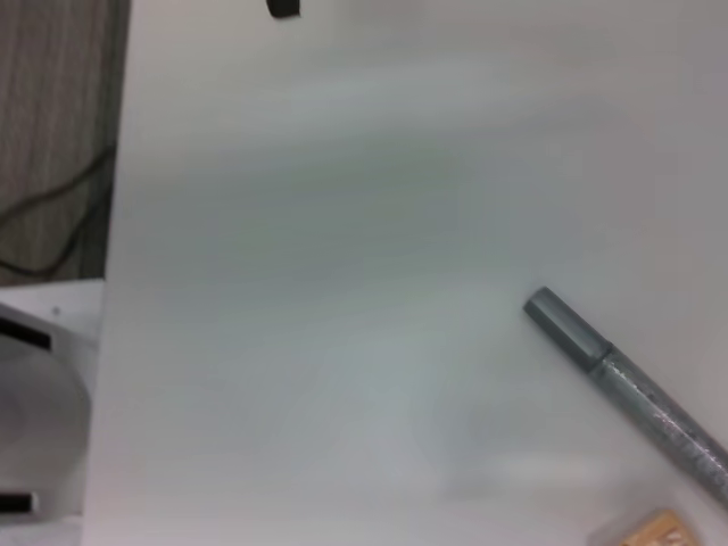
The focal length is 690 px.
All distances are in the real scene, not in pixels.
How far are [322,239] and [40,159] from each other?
979 mm

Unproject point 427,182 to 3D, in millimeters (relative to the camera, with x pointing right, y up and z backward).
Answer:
(23, 38, -284)

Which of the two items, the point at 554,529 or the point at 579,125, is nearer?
the point at 554,529

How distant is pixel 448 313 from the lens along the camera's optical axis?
265 millimetres

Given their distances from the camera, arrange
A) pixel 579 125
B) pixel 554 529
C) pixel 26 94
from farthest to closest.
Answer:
pixel 26 94 > pixel 579 125 > pixel 554 529

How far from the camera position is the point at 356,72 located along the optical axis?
1.006 ft

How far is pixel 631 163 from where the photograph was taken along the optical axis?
273mm

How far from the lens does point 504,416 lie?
9.82 inches

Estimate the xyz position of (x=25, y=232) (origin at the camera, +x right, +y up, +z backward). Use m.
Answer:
(-0.530, 0.064, -1.066)

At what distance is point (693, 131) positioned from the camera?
0.273 metres

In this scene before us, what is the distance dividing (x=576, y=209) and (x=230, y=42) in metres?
0.175

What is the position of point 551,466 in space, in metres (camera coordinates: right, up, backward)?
(0.062, -0.067, -0.242)

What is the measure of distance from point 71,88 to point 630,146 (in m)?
1.086

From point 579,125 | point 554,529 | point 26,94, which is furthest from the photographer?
point 26,94

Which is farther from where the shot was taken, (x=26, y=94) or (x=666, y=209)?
(x=26, y=94)

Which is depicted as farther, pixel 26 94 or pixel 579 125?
pixel 26 94

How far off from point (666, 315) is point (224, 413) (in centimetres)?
16.8

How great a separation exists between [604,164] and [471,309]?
79mm

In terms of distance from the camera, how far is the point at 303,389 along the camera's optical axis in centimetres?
26.4

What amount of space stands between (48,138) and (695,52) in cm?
106.3

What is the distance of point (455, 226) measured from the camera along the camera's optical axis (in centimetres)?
27.6

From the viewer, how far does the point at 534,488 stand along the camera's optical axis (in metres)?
0.240

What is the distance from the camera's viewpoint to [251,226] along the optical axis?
29.0 centimetres
